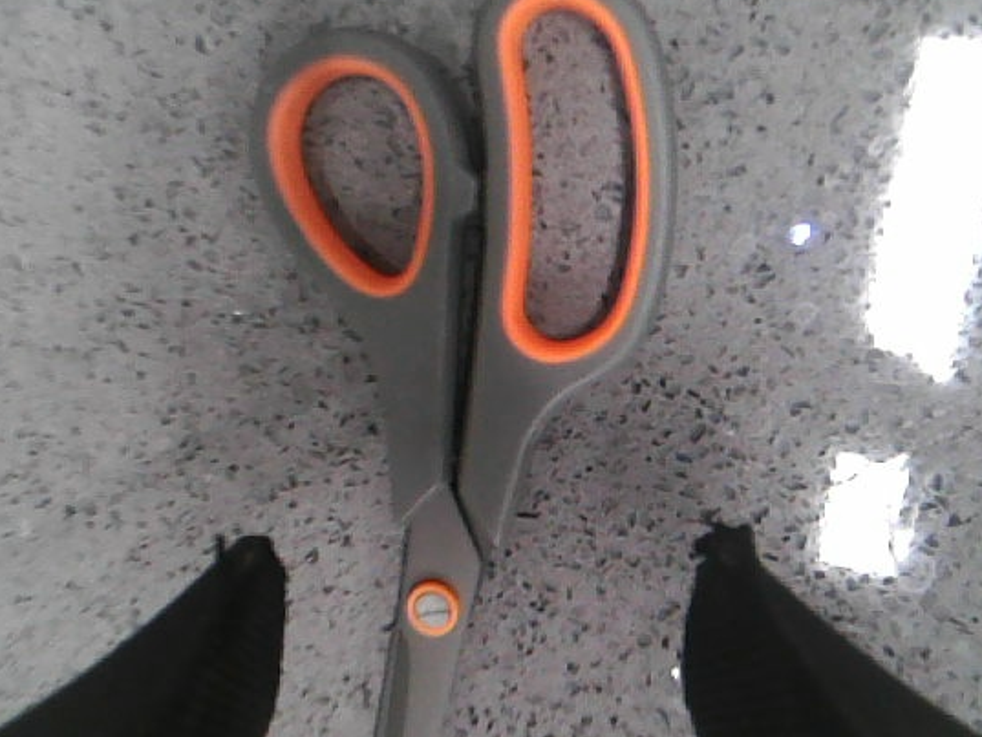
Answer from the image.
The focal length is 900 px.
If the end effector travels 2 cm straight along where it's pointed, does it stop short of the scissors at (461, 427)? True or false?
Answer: true
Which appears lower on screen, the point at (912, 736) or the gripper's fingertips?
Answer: the point at (912, 736)
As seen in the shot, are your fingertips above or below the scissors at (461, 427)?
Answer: below
